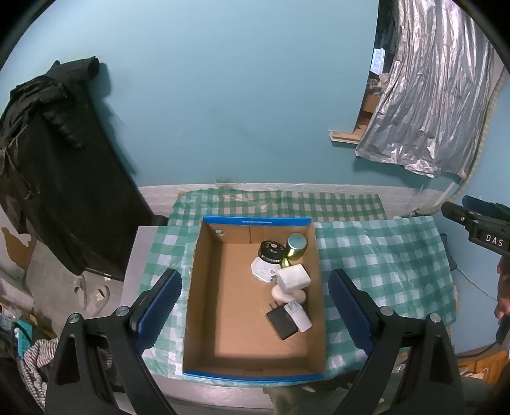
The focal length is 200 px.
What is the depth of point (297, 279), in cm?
36.5
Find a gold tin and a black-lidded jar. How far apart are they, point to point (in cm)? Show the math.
Gold tin: pixel (295, 246), depth ≈ 39.9 cm
Black-lidded jar: pixel (271, 251), depth ≈ 41.0 cm
Gap in the image plane ≈ 5.2 cm
Depth gap = 41.0 − 39.9 = 1.1 cm
Total distance = √(gap in the image plane² + depth gap²) = √(5.2² + 1.1²) = 5.3 cm
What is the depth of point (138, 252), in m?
0.454
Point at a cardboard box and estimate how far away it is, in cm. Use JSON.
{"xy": [204, 287], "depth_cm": 38.4}
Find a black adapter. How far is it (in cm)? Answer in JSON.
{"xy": [282, 323], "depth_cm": 32.6}
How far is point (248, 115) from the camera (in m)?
0.671
